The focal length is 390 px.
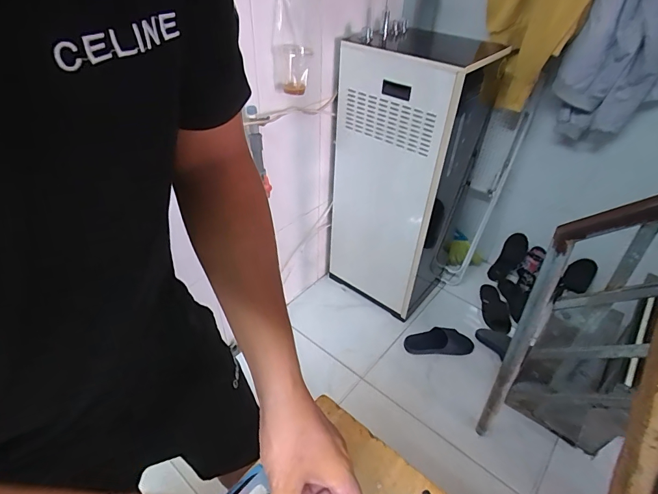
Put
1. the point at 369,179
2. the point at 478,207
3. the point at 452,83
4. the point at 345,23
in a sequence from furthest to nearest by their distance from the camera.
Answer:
the point at 478,207, the point at 369,179, the point at 345,23, the point at 452,83

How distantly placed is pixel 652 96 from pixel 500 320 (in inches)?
34.78

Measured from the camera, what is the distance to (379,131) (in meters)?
1.19

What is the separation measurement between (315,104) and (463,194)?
2.390 ft

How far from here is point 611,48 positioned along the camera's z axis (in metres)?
1.03

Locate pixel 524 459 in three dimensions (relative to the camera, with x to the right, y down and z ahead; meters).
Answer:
(0.583, 0.633, 1.165)

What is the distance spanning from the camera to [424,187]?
1207 millimetres

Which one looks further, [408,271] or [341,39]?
[408,271]

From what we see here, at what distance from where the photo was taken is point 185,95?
1.214 ft

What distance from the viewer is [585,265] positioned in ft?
4.41

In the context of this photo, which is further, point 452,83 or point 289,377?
point 452,83

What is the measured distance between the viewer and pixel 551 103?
1.22m

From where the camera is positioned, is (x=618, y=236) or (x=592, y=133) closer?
(x=618, y=236)

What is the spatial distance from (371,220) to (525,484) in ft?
3.06

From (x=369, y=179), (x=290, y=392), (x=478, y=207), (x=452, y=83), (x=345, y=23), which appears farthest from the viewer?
(x=478, y=207)

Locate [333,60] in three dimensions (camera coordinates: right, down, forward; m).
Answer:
(0.012, -0.534, 1.119)

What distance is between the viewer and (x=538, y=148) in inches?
54.04

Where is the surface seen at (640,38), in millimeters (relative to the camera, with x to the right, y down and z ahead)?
(753, -503, 943)

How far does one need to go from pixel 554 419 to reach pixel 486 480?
29.2 centimetres

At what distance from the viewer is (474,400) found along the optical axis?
1.31 meters

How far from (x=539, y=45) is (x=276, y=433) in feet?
3.89

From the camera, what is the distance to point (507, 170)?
4.871 feet

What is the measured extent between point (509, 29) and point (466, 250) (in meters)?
0.91
